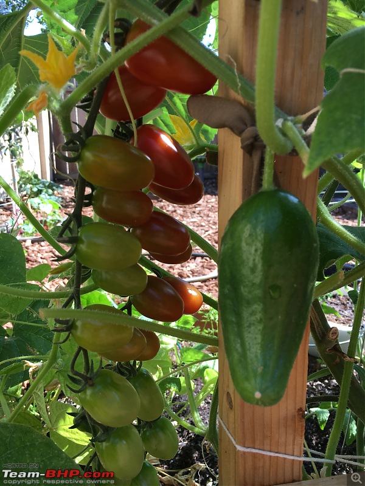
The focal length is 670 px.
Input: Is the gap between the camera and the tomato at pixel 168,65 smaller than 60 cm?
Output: Yes
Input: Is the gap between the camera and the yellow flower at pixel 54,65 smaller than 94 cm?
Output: Yes
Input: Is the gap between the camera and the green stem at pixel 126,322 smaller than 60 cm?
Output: Yes
